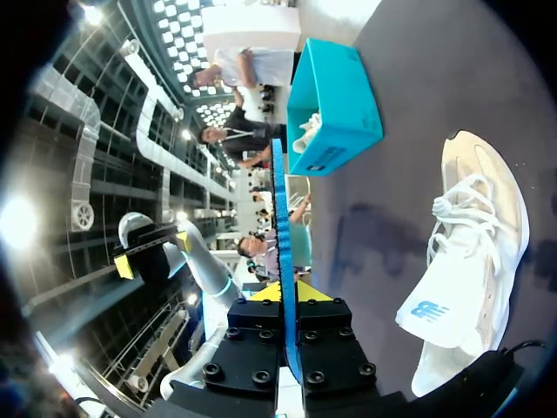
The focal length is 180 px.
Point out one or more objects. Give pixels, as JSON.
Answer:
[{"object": "insole", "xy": [278, 219]}, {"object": "shoe", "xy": [470, 262]}]

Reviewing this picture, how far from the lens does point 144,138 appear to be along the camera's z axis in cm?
362.7

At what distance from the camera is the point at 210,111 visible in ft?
19.09

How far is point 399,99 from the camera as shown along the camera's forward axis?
0.810ft

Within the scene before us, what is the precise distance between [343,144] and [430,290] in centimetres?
34.7

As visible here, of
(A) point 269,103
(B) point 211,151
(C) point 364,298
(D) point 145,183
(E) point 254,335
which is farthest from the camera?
(B) point 211,151

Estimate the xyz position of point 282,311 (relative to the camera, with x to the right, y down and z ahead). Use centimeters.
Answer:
(-0.4, 5.0, 8.5)

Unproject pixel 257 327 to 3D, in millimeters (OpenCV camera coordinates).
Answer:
(-16, 53, 73)

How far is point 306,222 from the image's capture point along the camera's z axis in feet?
5.32

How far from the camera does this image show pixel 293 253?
1377 mm

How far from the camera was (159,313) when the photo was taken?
13.065ft

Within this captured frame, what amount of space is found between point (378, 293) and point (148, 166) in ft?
20.00

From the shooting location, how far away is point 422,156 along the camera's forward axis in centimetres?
22.5

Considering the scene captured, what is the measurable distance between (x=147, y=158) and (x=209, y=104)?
3.18 m

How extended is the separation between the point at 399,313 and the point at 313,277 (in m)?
0.80

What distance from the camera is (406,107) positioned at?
23.4 cm

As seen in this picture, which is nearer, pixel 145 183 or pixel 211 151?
pixel 145 183

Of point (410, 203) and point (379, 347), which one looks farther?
point (379, 347)
